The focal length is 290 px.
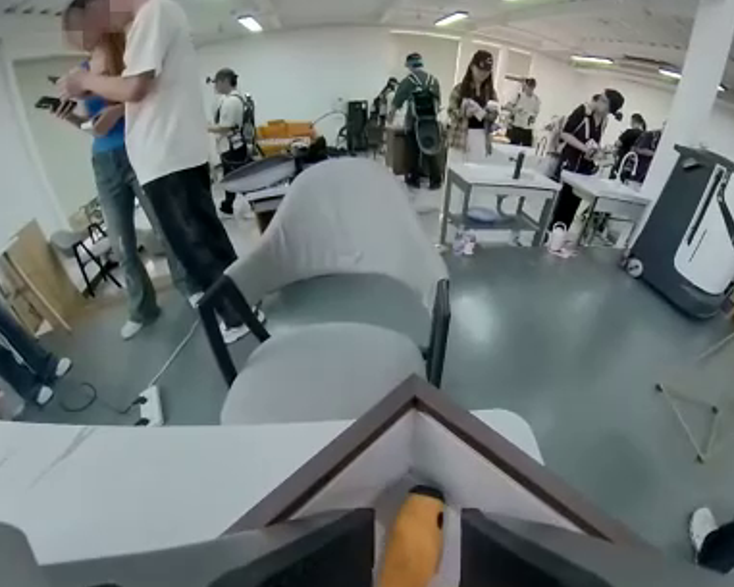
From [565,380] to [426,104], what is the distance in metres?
3.464

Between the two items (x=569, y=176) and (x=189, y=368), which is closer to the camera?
(x=189, y=368)

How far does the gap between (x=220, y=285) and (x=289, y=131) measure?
6158 millimetres

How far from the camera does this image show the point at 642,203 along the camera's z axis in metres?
1.851

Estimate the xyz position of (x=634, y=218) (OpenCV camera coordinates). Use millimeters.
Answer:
(2231, -800, 1955)

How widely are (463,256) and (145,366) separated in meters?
1.925

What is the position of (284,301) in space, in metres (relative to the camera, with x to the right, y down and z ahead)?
(-0.446, 0.033, 1.601)

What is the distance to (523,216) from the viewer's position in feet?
6.943

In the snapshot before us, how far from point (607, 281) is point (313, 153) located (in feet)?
6.687

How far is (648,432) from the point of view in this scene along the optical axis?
781mm

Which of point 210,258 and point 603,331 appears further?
point 603,331

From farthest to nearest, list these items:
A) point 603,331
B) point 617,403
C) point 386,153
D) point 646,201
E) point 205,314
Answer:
point 386,153, point 646,201, point 603,331, point 617,403, point 205,314

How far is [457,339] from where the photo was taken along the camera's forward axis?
129.4cm

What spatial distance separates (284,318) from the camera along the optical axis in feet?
4.885

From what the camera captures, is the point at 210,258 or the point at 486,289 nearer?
the point at 210,258

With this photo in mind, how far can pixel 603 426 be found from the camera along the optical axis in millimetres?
846

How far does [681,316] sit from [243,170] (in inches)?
115.38

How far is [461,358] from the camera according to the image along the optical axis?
3.944ft

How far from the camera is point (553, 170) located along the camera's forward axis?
2.305 meters

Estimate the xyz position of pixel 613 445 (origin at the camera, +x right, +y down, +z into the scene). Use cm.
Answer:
(94.4, 54.1, 77.2)

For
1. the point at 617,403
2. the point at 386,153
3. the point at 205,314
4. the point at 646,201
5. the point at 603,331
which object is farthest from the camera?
the point at 386,153

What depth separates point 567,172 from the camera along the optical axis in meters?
2.114

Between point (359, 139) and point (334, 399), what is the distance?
6.104 metres
